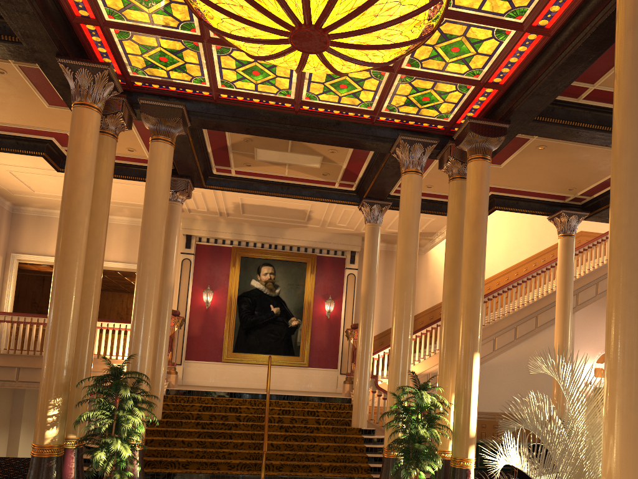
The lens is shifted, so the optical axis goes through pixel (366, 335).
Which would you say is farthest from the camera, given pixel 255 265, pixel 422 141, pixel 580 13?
pixel 255 265

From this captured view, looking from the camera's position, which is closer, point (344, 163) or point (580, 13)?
point (580, 13)

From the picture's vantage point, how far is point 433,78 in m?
7.47

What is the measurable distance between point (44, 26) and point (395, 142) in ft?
16.4

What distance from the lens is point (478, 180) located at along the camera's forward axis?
8102 millimetres

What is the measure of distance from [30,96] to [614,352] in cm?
970

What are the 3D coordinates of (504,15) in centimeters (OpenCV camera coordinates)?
(159, -366, 619)

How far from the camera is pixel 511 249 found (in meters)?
18.1

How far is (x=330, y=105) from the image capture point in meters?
8.43

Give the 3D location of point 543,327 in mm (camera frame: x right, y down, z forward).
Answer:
(4698, -232, 13997)

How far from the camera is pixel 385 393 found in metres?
11.8

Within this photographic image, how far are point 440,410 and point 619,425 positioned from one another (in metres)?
5.66

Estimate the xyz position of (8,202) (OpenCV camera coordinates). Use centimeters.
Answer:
(-984, -370, 1501)

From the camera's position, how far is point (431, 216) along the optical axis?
14165mm

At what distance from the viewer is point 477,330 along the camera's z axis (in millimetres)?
7929

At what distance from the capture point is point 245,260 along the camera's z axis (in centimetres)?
1622

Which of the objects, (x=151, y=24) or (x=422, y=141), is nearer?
(x=151, y=24)

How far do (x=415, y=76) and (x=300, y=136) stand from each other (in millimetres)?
2348

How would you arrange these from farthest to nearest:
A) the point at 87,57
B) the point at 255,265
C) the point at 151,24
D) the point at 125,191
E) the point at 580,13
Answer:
1. the point at 255,265
2. the point at 125,191
3. the point at 87,57
4. the point at 151,24
5. the point at 580,13

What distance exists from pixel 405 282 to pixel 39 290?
14202 mm

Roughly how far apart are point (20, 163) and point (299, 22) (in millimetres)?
9479

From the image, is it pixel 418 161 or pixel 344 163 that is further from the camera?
pixel 344 163

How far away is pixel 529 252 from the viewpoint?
1820cm
